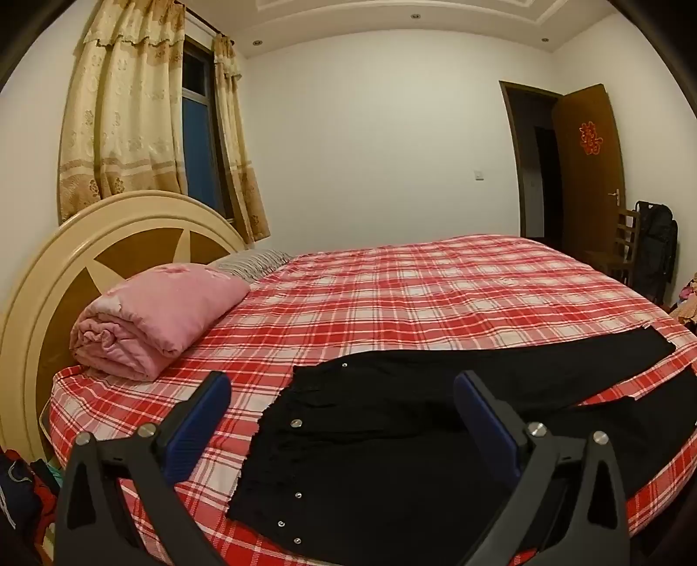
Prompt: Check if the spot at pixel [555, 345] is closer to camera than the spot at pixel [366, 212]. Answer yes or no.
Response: Yes.

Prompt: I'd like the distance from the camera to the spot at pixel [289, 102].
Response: About 197.0 centimetres.

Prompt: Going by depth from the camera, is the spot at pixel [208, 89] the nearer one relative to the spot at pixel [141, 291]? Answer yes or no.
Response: No.

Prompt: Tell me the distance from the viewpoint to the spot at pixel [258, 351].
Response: About 60.4 centimetres.

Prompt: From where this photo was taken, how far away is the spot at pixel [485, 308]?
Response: About 62.5 centimetres.

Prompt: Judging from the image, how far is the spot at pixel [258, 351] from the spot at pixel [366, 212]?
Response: About 197.2 centimetres.

